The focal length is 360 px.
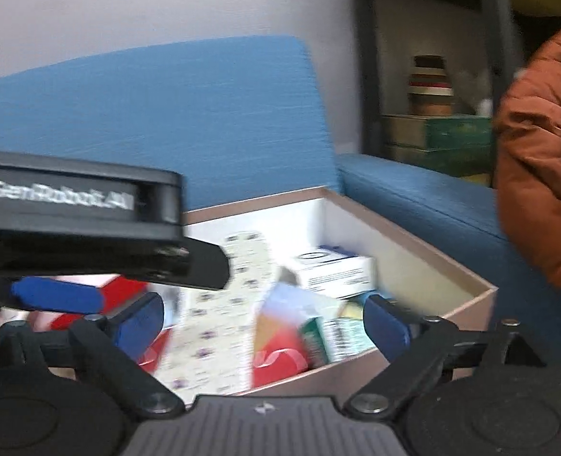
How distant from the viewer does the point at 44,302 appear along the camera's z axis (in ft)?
0.533

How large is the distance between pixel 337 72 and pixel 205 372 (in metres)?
0.522

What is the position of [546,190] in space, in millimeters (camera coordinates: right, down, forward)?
(180, -24, 193)

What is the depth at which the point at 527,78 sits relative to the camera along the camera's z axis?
0.890 ft

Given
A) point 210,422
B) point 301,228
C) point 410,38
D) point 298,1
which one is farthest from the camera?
point 410,38

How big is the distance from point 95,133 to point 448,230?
39.2cm

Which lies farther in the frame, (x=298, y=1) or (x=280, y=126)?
(x=298, y=1)

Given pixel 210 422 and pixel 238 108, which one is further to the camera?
pixel 238 108

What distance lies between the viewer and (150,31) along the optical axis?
445 mm

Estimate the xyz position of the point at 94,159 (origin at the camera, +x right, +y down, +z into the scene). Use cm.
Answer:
(-21.6, -7.9, 37.2)

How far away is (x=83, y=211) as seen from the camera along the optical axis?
0.072 meters

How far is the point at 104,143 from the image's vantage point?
376 millimetres

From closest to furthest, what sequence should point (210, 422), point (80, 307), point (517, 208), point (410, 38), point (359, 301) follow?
point (210, 422) < point (80, 307) < point (517, 208) < point (359, 301) < point (410, 38)

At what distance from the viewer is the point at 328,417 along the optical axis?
5.5cm

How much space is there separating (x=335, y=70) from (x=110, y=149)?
38.4 centimetres

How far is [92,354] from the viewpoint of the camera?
70 mm

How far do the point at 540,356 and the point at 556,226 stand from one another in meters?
0.159

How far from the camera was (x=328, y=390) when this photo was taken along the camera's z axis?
160 mm

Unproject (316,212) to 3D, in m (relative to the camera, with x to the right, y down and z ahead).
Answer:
(0.043, -0.018, 0.425)

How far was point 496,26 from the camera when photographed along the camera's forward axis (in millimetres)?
287

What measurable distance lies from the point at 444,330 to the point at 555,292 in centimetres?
17.4

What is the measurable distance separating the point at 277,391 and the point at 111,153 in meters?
0.340

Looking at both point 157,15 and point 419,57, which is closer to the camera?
point 157,15
